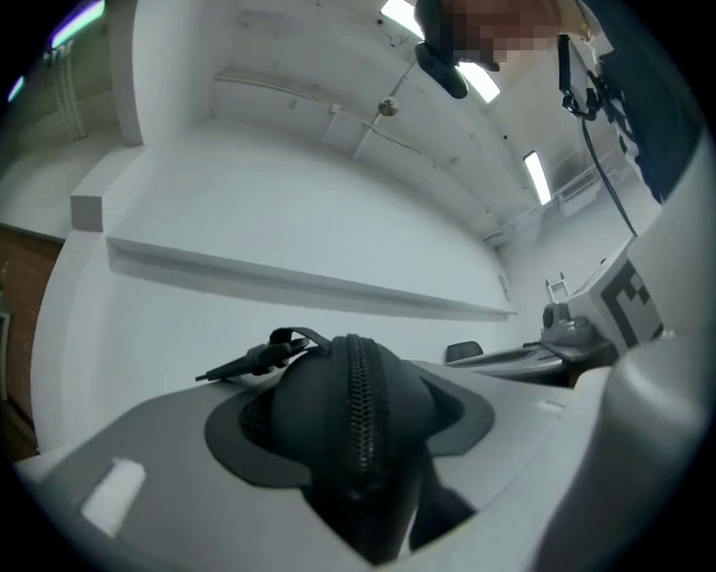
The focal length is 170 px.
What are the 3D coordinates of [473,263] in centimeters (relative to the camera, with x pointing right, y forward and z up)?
(162.4, 199.7, 26.2)

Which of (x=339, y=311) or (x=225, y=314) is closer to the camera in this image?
(x=225, y=314)

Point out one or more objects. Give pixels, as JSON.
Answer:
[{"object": "glasses case", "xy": [337, 418]}]

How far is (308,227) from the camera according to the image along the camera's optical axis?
1.014m

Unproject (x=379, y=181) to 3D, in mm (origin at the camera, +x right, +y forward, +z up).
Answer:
(292, 1693, 1116)

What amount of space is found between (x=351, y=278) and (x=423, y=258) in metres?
0.802

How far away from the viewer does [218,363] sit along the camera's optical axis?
26.00 inches

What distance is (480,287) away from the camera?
1.831 metres

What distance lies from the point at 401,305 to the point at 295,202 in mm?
1071

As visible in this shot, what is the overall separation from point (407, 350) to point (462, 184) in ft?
7.098

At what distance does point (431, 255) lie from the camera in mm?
1544

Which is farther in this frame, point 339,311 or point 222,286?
point 339,311

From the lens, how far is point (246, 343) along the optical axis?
0.761 metres

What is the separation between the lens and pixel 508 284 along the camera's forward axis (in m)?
2.558

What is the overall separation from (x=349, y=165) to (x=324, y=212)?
0.860 metres

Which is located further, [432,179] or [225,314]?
[432,179]

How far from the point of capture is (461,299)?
1504mm

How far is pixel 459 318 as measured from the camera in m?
1.570
